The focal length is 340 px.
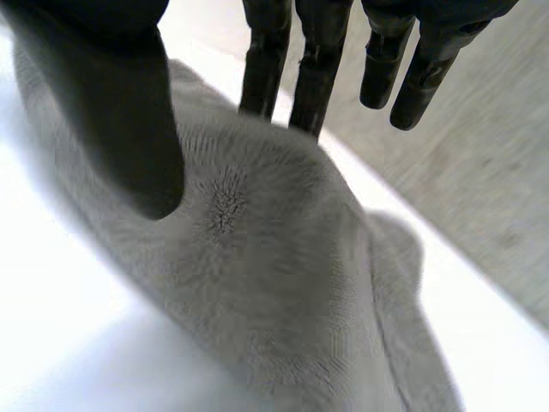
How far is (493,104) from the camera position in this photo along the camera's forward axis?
58.2 centimetres

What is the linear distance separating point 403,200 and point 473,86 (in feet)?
0.79

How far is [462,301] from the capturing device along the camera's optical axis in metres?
0.47

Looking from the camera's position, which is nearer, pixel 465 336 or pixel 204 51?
pixel 465 336

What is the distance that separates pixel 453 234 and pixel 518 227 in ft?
0.33

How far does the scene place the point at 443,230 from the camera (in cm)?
62.9

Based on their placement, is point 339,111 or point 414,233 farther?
point 339,111

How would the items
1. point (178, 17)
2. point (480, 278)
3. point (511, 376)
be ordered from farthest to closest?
point (178, 17) → point (480, 278) → point (511, 376)

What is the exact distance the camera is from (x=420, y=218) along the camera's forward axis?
643mm

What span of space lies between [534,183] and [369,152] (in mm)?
303

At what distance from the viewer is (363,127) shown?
2.476ft

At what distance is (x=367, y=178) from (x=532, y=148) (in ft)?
0.89

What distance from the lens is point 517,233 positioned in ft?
1.81

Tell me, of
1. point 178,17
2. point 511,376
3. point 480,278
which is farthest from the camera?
point 178,17

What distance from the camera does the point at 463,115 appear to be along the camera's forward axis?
0.61m

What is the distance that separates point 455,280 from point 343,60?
0.55m

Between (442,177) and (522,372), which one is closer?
(522,372)

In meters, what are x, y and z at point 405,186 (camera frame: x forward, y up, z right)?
(0.683, 0.033, 0.271)

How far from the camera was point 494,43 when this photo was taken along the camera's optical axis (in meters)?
0.58

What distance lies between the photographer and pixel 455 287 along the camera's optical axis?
0.49 metres

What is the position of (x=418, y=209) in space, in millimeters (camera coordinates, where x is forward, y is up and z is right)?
(662, -11, 288)

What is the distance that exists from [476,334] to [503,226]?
22.9cm

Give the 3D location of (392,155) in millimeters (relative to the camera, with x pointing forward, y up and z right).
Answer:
(705, 99, 252)
